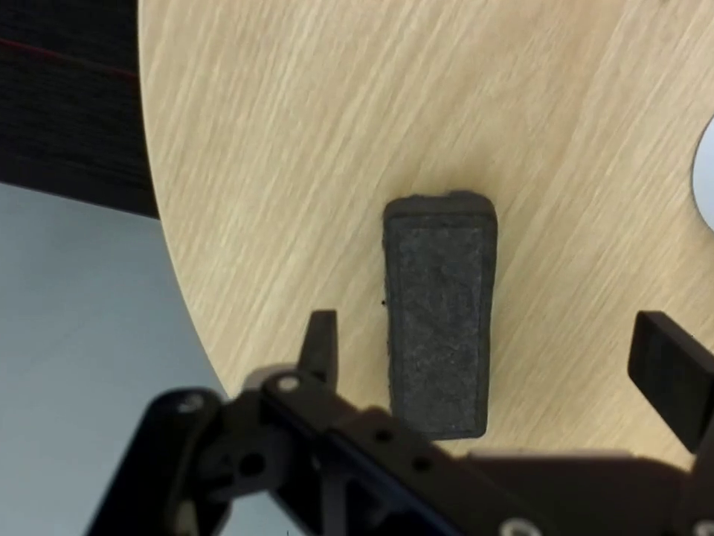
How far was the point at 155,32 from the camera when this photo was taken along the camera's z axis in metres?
0.227

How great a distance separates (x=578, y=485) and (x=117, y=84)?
1.016 metres

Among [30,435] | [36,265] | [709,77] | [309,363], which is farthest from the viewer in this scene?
[36,265]

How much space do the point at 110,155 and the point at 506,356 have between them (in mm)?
898

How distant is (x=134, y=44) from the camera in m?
0.914

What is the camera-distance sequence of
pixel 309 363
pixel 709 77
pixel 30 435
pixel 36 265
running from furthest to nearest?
pixel 36 265 → pixel 30 435 → pixel 709 77 → pixel 309 363

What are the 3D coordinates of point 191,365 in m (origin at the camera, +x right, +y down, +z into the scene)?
(-0.186, 0.110, 0.623)

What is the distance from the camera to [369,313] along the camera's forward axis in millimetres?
277

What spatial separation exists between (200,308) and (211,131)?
0.296 feet

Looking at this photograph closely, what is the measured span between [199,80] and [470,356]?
17.0 cm

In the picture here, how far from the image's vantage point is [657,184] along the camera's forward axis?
24.3 centimetres

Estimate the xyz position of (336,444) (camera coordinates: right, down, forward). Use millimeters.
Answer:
(-3, 29, 90)

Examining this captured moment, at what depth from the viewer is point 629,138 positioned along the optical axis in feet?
0.771

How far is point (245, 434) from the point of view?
0.367ft

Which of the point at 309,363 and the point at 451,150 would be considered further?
the point at 451,150

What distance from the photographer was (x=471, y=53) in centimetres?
22.4

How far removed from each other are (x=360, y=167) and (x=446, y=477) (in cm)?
18.3

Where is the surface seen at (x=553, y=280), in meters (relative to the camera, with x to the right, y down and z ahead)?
(0.097, 0.006, 0.265)

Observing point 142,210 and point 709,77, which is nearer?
point 709,77

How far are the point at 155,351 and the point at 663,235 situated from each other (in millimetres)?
542

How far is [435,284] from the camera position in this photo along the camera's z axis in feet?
0.771

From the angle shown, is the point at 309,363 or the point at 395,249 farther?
the point at 395,249

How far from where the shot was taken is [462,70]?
22.7 cm
